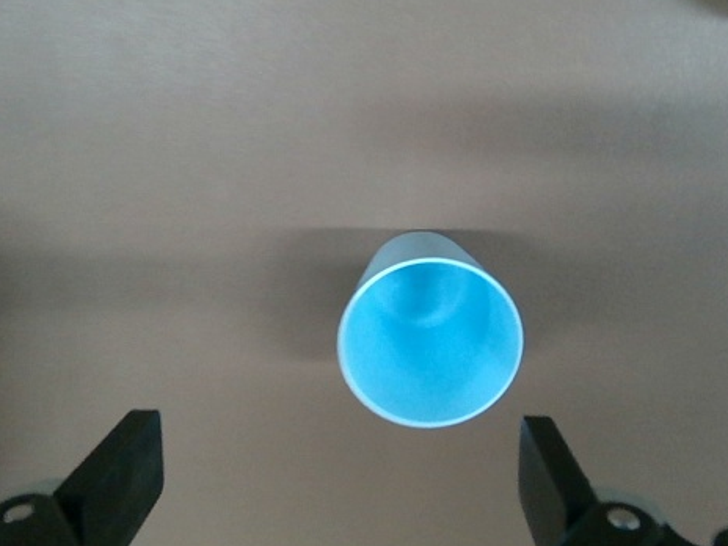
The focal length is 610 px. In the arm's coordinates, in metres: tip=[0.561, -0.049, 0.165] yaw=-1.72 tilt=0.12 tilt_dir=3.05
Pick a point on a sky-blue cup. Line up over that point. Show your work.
Sky-blue cup: pixel (429, 344)
Going straight down, the gripper lands at: (358, 268)
Offset right in the picture ~ 0.037 m
Offset up in the picture ~ -0.038 m
Picture right, in the arm's axes = (cos(yaw), sin(yaw)) = (cos(-1.72), sin(-1.72)) = (-0.149, -0.989)
Picture up, in the arm's axes = (-sin(yaw), cos(yaw)) = (0.989, -0.149)
Move = offset right * picture right + offset up * picture up = 0.037 * (-0.149, -0.989) + (-0.038) * (0.989, -0.149) = (-0.043, -0.031) m
Goal = tip + move = (0.561, -0.049) + (-0.043, -0.031) = (0.518, -0.080) m
Length of the move = sqrt((-0.043)**2 + (-0.031)**2) = 0.053 m
Lined up to begin with (within 0.02 m)? 0.053 >= 0.02, so no
